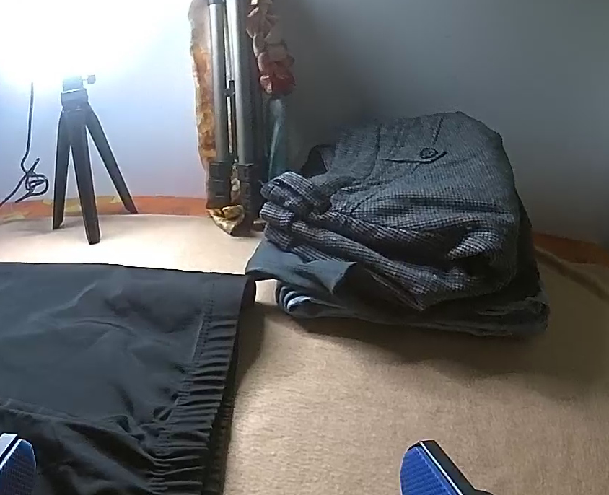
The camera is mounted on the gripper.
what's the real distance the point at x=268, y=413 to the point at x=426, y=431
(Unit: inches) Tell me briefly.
Somewhere around 4.0 inches.

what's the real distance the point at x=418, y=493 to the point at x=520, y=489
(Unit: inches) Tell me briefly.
Somewhere around 6.9 inches.

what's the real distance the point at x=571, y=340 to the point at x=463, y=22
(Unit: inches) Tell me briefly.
Somewhere around 14.5 inches.

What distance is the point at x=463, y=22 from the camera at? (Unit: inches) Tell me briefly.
18.4 inches, roughly.

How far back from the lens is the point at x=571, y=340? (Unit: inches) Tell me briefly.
I'd estimate 13.9 inches.

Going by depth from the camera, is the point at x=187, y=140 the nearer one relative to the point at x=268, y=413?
no

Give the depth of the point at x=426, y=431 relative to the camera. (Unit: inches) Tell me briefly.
10.1 inches or so.

